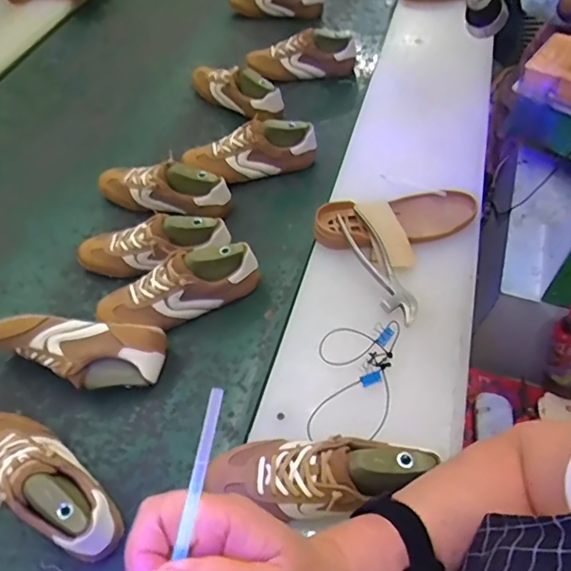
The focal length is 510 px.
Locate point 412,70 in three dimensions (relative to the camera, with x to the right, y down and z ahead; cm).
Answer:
(30.8, -52.2, 122.9)

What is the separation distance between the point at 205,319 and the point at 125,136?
0.490 m

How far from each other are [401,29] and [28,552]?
133.2 centimetres

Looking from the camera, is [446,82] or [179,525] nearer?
[179,525]

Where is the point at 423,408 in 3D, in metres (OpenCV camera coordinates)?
(0.180, 0.161, 0.663)

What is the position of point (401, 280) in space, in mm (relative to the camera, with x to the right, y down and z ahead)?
(167, -7, 729)

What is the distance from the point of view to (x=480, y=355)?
990 millimetres

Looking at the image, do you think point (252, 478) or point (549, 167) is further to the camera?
point (549, 167)

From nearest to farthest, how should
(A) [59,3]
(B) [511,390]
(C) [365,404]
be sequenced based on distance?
(C) [365,404] → (B) [511,390] → (A) [59,3]

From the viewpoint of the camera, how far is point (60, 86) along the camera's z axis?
1238mm

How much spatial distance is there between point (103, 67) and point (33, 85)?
0.173m

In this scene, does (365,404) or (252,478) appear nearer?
(252,478)

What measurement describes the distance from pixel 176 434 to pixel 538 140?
881 mm

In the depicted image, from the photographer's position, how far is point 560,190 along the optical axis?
1.023 m

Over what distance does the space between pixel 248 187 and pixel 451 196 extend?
1.240 ft

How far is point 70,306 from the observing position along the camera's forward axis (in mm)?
818

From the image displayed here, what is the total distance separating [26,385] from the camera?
29.36 inches

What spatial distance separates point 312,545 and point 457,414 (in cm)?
42.5

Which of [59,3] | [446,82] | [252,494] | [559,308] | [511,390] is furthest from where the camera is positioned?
[59,3]

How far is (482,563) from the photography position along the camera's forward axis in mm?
287

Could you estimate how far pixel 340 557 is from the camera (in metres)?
0.272

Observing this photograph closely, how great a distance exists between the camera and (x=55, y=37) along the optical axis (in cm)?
134.5

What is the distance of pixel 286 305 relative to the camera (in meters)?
0.785
